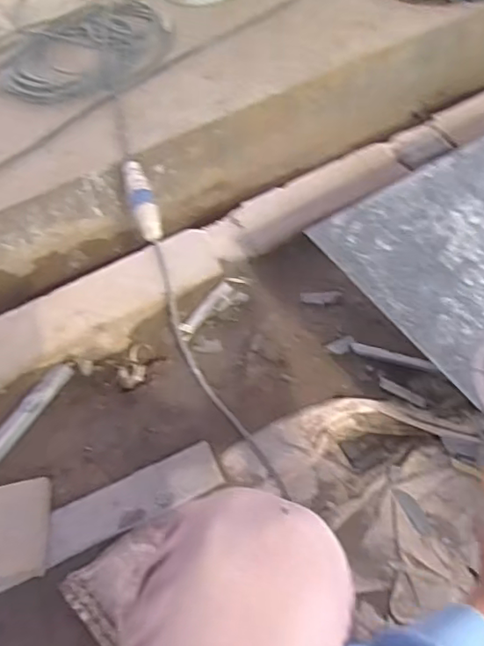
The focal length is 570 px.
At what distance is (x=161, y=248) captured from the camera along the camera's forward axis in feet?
3.484

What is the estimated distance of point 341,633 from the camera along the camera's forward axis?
1.128 ft

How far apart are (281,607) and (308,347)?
2.158 feet

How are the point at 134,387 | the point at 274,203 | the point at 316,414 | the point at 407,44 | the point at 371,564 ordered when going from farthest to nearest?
the point at 407,44 → the point at 274,203 → the point at 134,387 → the point at 316,414 → the point at 371,564

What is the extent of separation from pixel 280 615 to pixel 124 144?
1.191 m

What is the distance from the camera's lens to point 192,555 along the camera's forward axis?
33.9 centimetres

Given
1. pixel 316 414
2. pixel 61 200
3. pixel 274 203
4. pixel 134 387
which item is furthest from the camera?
pixel 61 200

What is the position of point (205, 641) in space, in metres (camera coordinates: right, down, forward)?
(-0.020, 0.174, 0.310)

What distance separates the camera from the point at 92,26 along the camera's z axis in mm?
1518

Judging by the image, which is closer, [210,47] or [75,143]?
[75,143]

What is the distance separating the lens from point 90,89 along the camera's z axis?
141.3 centimetres

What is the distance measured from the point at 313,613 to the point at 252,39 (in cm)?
150.5

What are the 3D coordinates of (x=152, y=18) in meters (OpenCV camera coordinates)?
(-0.247, -0.839, 1.570)

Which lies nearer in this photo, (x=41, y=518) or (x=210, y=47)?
(x=41, y=518)

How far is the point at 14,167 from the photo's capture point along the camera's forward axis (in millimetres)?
1326

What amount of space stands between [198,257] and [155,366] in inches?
8.62

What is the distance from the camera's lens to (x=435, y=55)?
1.510 meters

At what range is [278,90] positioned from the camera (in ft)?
4.462

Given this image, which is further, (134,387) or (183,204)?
(183,204)

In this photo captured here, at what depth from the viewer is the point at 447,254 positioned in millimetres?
776

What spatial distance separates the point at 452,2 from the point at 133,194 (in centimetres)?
104.3

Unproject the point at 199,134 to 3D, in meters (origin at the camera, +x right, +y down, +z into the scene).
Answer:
(-0.099, -0.443, 1.339)

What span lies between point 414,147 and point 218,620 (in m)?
1.079
